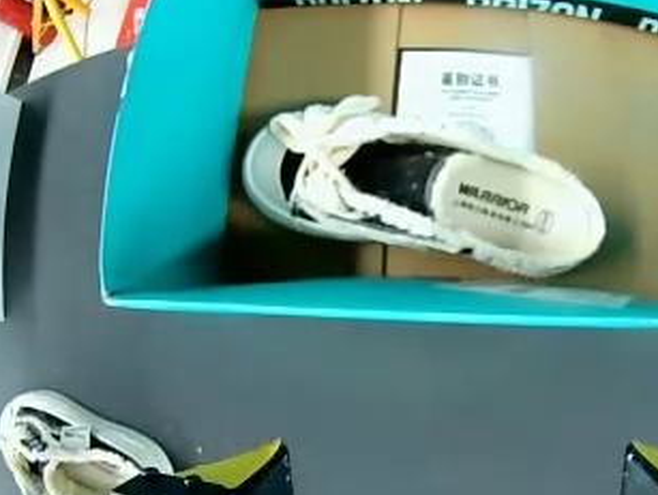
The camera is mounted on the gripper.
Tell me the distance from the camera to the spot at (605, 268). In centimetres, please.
29.9 centimeters.

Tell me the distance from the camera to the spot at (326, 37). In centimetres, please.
38.1 centimeters.

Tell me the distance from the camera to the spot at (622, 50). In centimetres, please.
30.7 centimeters.

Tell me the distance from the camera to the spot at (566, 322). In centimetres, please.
16.7 centimeters.

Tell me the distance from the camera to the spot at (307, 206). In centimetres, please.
29.7 centimeters.

